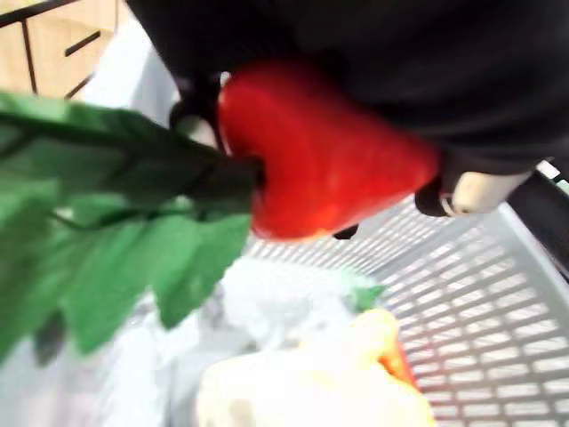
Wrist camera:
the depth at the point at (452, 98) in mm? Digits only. 53
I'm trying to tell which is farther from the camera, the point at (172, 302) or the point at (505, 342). point at (505, 342)
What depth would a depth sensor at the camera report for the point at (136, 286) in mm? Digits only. 65
